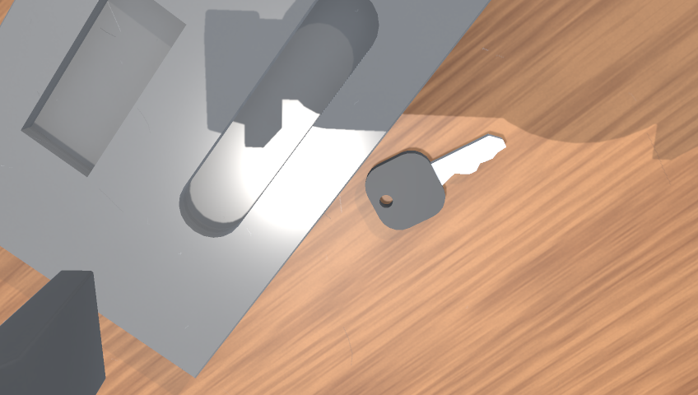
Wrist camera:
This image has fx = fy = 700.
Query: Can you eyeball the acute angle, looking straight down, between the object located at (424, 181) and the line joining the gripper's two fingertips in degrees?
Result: 29 deg
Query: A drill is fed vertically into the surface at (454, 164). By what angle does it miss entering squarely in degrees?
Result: 0 deg
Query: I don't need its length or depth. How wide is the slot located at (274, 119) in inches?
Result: 0.8 inches
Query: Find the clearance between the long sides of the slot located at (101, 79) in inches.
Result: 0.9 inches
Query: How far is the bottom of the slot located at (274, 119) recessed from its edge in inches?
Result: 0.3 inches
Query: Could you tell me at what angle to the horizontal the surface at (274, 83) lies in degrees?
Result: 0 deg
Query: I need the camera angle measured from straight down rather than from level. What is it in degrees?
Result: 17 deg
